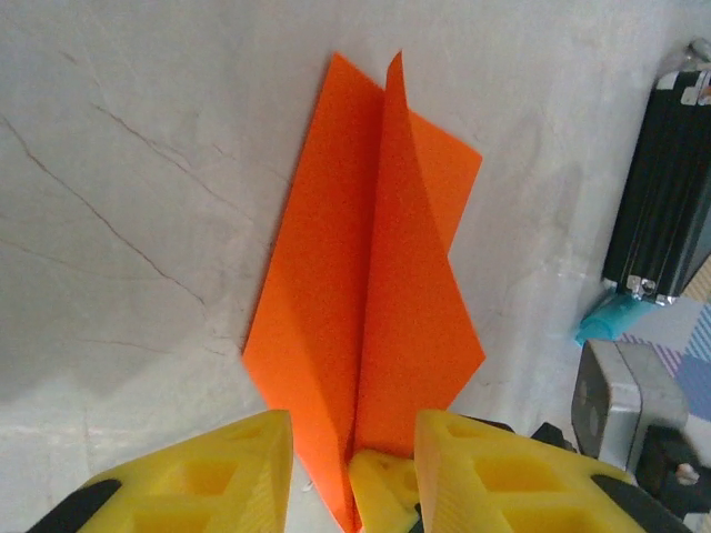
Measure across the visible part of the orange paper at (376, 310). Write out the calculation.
True size ~ 16.2 cm
Edges: (322, 498), (430, 124)
Apparent size = sqrt((430 - 322)**2 + (498 - 124)**2) = 389 px
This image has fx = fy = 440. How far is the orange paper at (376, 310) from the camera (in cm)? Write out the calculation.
Depth = focal length * true size / apparent size = 440 * 16.2 / 389 = 18.3 cm
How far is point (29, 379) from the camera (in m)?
0.096
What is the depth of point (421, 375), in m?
0.152
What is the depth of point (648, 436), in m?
0.136
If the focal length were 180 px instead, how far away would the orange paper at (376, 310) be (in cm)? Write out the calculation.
Depth = focal length * true size / apparent size = 180 * 16.2 / 389 = 7.5 cm
